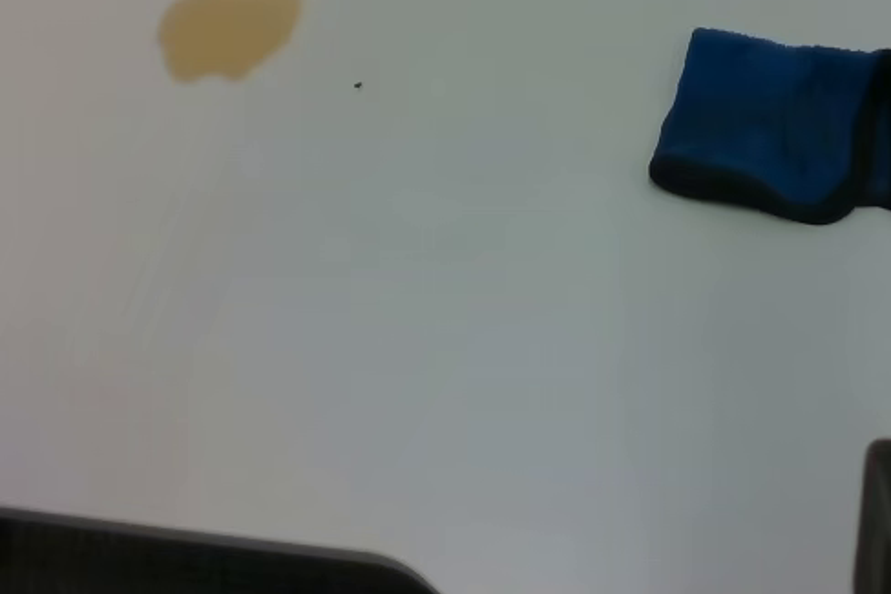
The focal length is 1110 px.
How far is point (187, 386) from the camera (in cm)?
50.7
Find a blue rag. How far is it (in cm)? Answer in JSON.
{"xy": [784, 123], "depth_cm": 57.6}
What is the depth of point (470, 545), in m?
0.468
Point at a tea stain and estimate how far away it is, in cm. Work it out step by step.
Location: (227, 24)
Endpoints: (159, 30), (294, 25)
Span in pixels = √((294 - 159)² + (30 - 25)²) = 135 px
Real span ≈ 7.4 cm
Distance from the camera = focal length × real span / span in pixels = 1110 × 7.4 / 135 = 60.8 cm
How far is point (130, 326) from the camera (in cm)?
52.3
